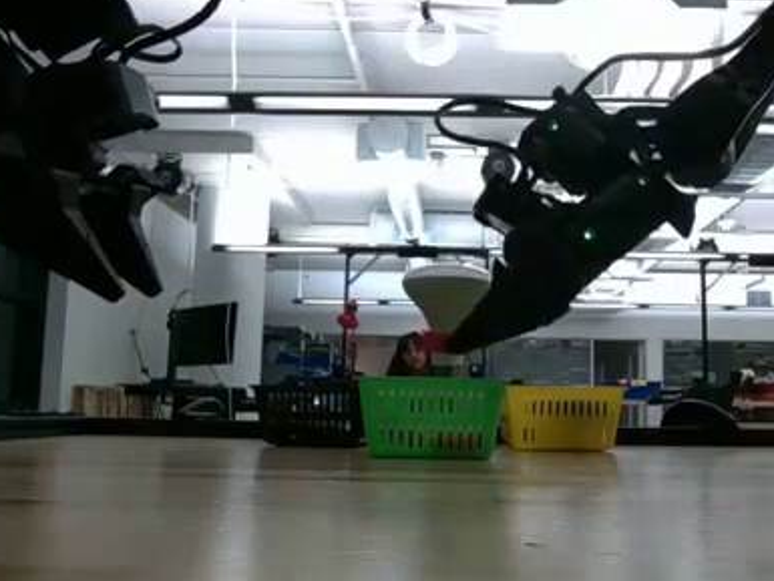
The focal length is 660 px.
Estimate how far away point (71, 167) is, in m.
0.411
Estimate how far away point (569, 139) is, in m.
0.523
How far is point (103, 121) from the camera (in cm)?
40.6
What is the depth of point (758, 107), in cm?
48.0
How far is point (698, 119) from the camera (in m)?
0.468
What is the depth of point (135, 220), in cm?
45.2
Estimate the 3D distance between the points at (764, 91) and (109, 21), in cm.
45.2
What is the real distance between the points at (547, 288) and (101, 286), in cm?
27.8
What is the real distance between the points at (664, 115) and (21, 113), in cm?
41.9
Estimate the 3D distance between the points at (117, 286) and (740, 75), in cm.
45.3
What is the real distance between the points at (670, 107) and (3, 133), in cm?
42.2
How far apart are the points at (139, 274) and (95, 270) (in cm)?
5.1
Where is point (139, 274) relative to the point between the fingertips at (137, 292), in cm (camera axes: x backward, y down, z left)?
-2.0, -1.4, 0.8
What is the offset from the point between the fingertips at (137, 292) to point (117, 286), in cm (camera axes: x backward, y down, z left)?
2.6, -0.1, -0.1
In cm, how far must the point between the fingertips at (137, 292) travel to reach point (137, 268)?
2.9
